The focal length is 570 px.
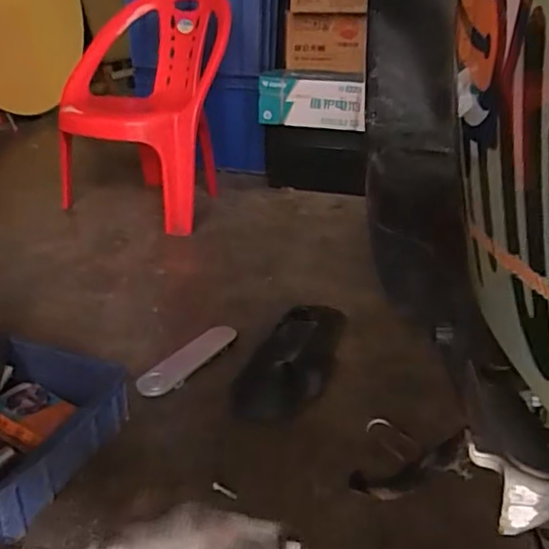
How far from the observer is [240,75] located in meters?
1.747

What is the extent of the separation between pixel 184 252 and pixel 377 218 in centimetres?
66.5

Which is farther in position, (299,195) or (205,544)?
(299,195)

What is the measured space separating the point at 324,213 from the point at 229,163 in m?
0.464

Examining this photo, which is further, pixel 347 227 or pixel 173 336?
pixel 347 227

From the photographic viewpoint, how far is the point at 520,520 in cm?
21.3

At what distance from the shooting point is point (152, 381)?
2.818 ft

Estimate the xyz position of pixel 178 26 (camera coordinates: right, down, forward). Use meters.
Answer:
(-0.272, -0.705, 1.580)

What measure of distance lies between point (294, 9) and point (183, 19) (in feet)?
1.038

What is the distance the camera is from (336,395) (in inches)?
33.66

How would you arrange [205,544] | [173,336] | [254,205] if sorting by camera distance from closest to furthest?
[205,544] < [173,336] < [254,205]

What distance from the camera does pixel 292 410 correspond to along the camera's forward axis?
81.2 cm

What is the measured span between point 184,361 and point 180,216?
24.17 inches

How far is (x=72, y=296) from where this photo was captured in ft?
3.705

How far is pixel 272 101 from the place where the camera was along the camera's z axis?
1624mm

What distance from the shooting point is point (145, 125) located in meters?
1.330

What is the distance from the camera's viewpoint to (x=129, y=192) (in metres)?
1.702

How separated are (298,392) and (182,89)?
109.0cm

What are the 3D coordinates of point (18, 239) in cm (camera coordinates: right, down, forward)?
(-64.2, -9.0, 142.2)

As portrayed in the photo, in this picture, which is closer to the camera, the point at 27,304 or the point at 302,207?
the point at 27,304

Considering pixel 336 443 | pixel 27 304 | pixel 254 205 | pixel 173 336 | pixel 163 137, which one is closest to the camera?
pixel 336 443

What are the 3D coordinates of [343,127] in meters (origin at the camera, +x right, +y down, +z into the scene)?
(0.194, -0.414, 1.584)

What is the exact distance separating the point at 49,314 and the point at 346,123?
943 millimetres
